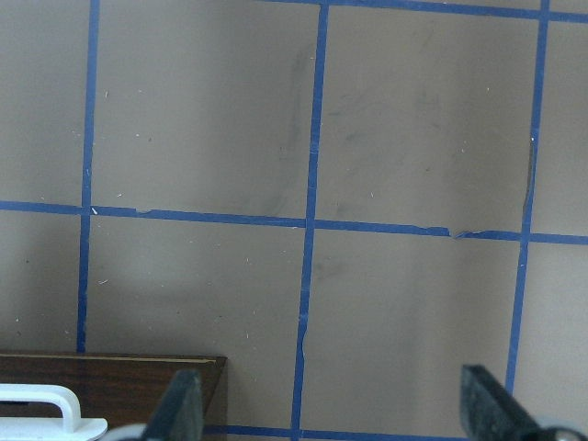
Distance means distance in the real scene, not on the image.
### What is the Euclidean distance between the spot at pixel <360, 397> and the spot at pixel <292, 236>? Reply in plain English.
The spot at pixel <360, 397> and the spot at pixel <292, 236> sit about 0.20 meters from each other.

### please estimate depth for the spot at pixel <469, 152>
Reply in plain English.
The camera sees the spot at pixel <469, 152> at a depth of 0.46 meters.

### From this vantage point, how far off is the spot at pixel <243, 57>? Reply in plain English.
From the lens, the spot at pixel <243, 57> is about 0.45 meters away.

### Work out how far the spot at pixel <92, 345> is from the camera's viewpoint. Reply in plain English.
From where the picture was taken, the spot at pixel <92, 345> is about 0.47 meters away.

### Let me know the depth of the spot at pixel <50, 148>. Reply in plain English.
The camera is separated from the spot at pixel <50, 148> by 0.46 meters.

